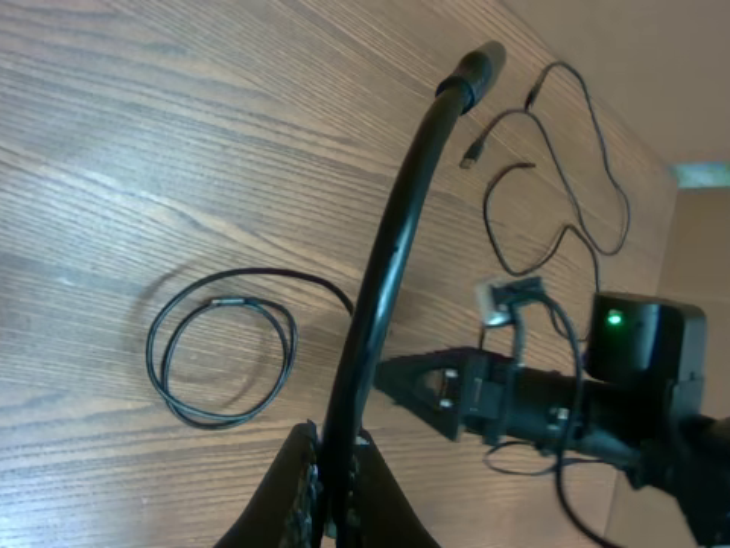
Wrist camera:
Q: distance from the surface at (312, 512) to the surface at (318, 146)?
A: 43.4 cm
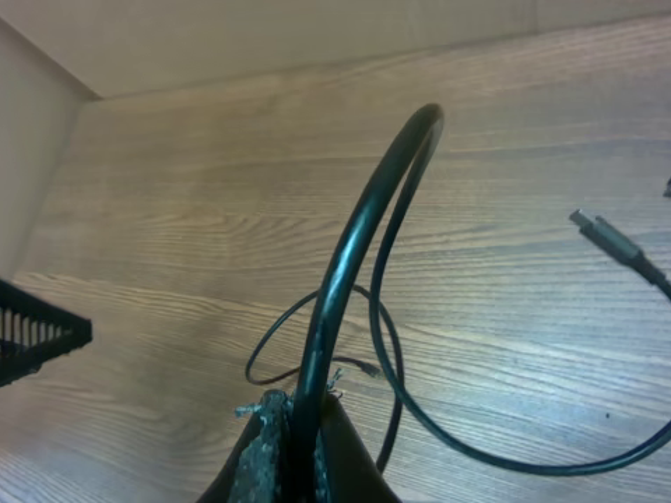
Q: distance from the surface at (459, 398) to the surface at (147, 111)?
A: 73.3 cm
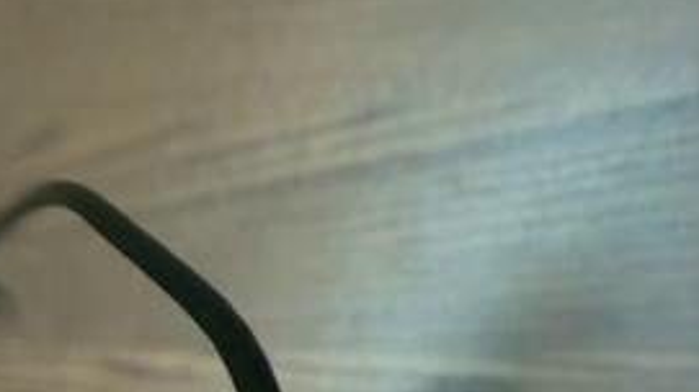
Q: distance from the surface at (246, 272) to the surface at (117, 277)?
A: 7.2 cm
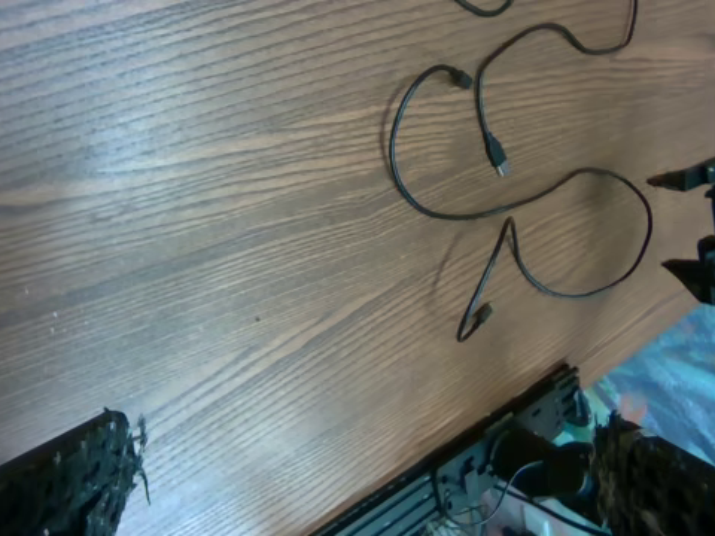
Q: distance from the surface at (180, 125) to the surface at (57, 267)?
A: 12.8 cm
